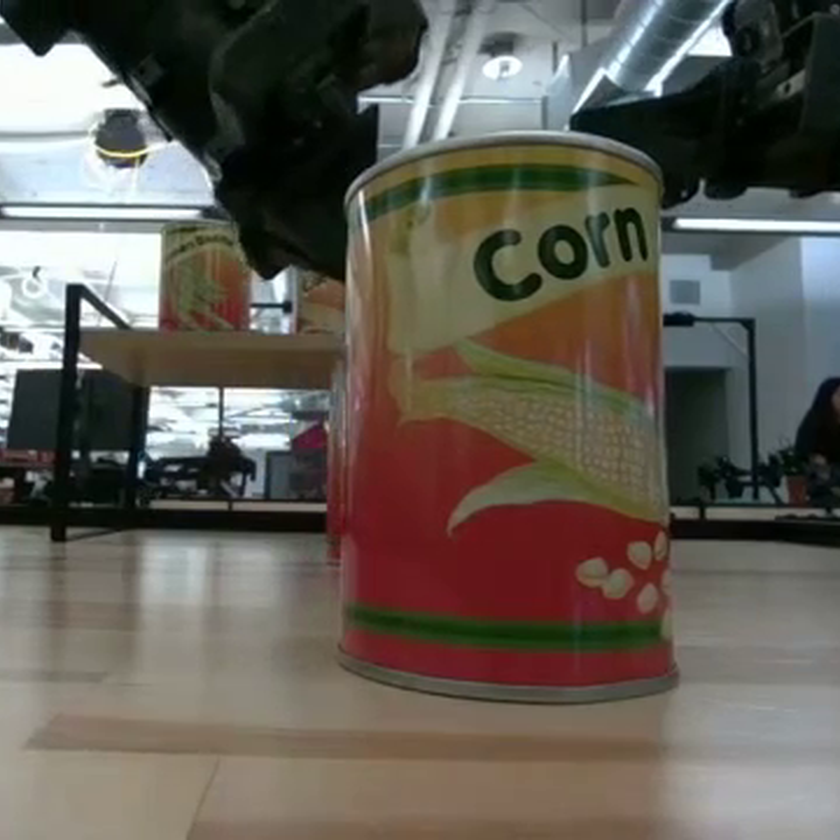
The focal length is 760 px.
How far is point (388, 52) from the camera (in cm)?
32.1
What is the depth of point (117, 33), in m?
0.300
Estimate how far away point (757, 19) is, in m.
0.418
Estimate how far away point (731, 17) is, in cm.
44.0
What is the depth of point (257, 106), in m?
0.223
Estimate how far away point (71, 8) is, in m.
0.308
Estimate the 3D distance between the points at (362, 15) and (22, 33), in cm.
17.1
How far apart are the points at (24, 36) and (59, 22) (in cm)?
1.7
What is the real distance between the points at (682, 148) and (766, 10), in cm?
8.6
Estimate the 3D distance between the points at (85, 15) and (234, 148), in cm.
11.4
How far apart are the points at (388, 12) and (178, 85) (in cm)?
8.7
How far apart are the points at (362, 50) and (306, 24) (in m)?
0.038
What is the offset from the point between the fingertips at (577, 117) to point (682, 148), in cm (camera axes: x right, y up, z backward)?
4.9, -2.5, 2.1
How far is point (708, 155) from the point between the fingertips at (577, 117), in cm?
7.2
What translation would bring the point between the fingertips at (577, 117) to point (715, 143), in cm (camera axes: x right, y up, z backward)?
6.0, -2.7, 3.4
